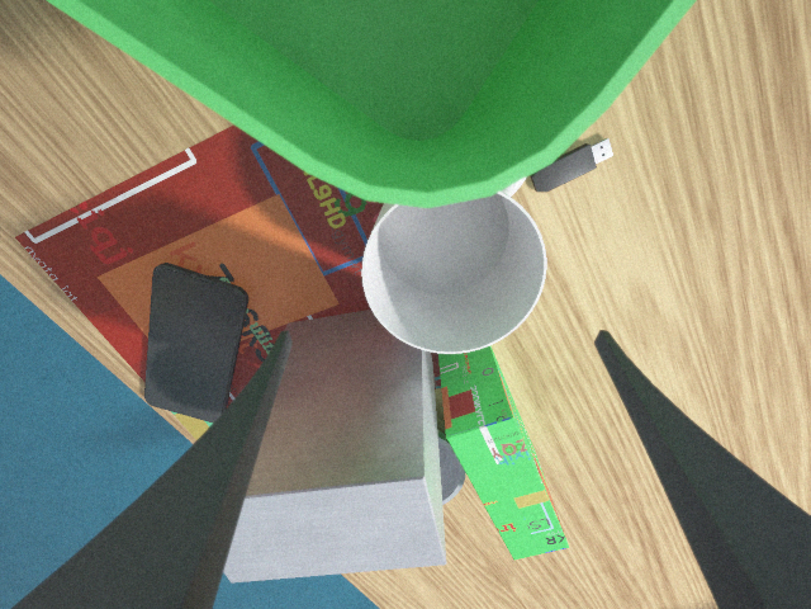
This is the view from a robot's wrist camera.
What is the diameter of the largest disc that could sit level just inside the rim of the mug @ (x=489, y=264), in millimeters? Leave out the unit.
96

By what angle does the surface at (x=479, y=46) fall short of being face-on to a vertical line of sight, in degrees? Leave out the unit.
0

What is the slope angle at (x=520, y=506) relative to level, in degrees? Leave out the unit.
0

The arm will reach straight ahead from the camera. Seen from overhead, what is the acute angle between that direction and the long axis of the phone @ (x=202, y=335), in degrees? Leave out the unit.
18

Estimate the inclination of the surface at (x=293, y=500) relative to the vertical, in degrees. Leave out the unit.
90

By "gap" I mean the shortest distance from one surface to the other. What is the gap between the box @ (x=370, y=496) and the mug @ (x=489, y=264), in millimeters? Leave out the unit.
10

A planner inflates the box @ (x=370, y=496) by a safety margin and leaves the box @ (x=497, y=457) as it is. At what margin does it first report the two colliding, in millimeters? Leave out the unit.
6

